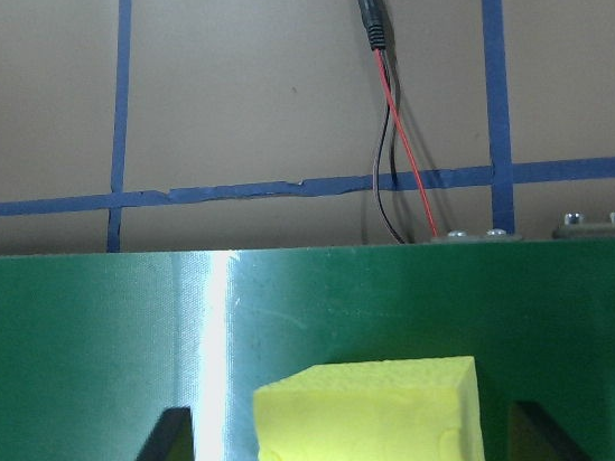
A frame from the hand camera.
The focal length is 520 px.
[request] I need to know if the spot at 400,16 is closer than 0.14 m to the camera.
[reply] no
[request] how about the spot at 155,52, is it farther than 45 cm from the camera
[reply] no
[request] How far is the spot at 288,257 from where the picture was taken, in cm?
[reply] about 21.1 cm
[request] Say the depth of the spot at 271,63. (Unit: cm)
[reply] about 31.0 cm
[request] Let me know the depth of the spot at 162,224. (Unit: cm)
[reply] about 32.5 cm
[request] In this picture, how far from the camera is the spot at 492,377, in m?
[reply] about 0.182 m
